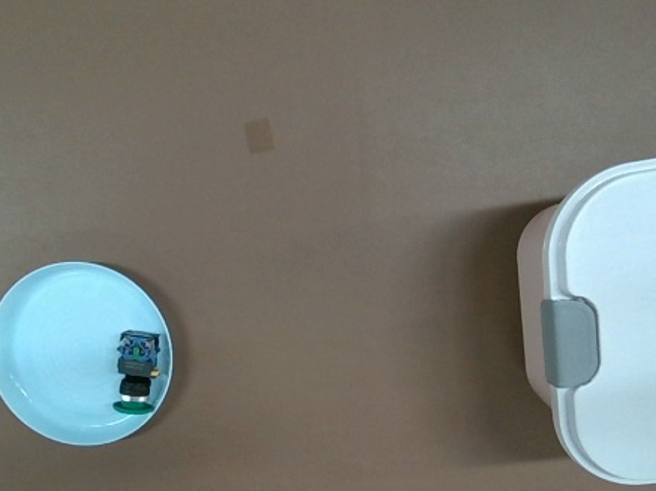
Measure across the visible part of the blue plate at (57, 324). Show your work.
Actual size ≈ 18.4 cm
Opposite edges: (80, 262), (80, 445)
Apparent size = 445 - 262 = 183 px
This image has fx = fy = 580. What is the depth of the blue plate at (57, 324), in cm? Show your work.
Depth = focal length · actual size / apparent size = 580 · 18.4 / 183 = 58.3 cm
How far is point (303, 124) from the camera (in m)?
0.543
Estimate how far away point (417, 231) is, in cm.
55.5
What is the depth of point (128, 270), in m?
0.571
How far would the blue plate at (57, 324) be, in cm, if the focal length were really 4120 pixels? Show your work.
Depth = focal length · actual size / apparent size = 4120 · 18.4 / 183 = 414.3 cm
